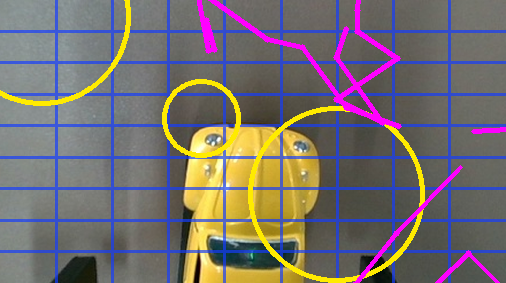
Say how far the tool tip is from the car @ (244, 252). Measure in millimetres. About 25 millimetres.
